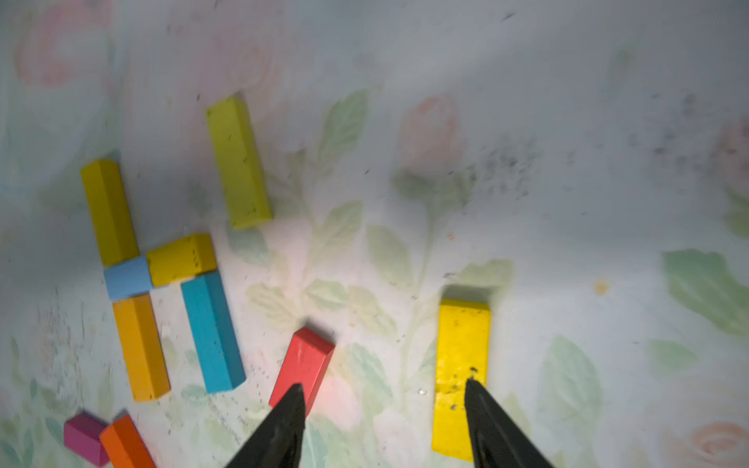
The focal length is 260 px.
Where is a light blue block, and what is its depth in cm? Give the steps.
Position in the image: (128, 278)
Edges: (123, 262), (133, 296)
Span in pixels = √((133 − 123)² + (296 − 262)²) = 35 px
Real span ≈ 3.0 cm
Depth = focal length × real span ÷ span in pixels = 260 × 3.0 ÷ 35 = 22.3 cm
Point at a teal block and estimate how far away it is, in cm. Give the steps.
Position in the image: (210, 332)
Edges: (193, 337), (233, 327)
Span in pixels = √((233 − 193)² + (337 − 327)²) = 41 px
Real span ≈ 3.4 cm
Depth = focal length × real span ÷ span in pixels = 260 × 3.4 ÷ 41 = 21.6 cm
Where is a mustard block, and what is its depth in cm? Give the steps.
Position in the image: (108, 210)
Edges: (97, 160), (121, 262)
Span in pixels = √((121 − 97)² + (262 − 160)²) = 105 px
Real span ≈ 9.0 cm
Depth = focal length × real span ÷ span in pixels = 260 × 9.0 ÷ 105 = 22.3 cm
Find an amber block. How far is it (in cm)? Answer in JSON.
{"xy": [140, 346], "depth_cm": 24.2}
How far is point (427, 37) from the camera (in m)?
0.165
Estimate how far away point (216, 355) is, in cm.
21.5
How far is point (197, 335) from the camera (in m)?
0.220
